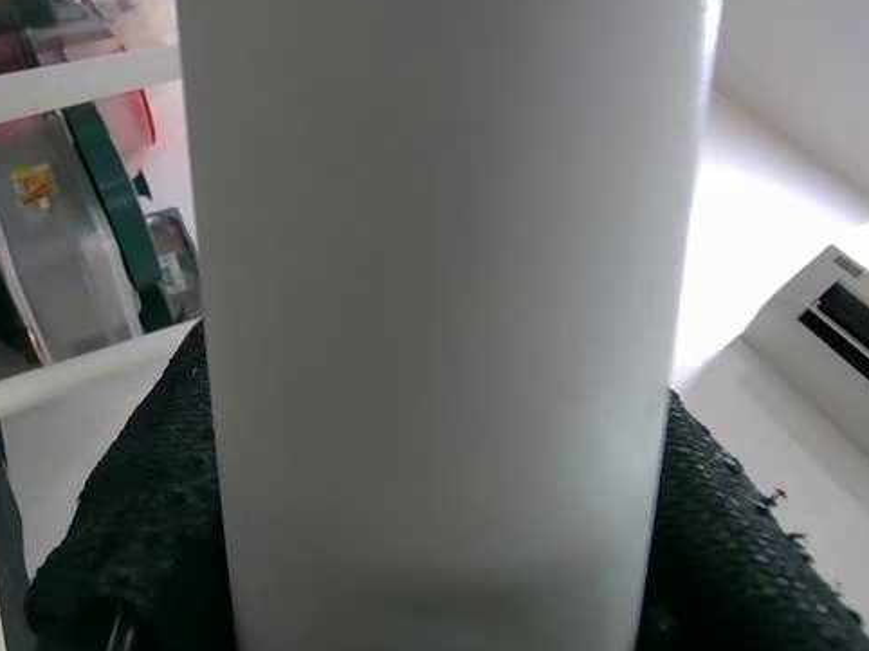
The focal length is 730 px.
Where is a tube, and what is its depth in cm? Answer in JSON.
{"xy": [446, 177], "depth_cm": 5.7}
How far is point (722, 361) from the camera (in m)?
1.00
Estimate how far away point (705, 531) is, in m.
0.06
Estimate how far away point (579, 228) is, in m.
0.06
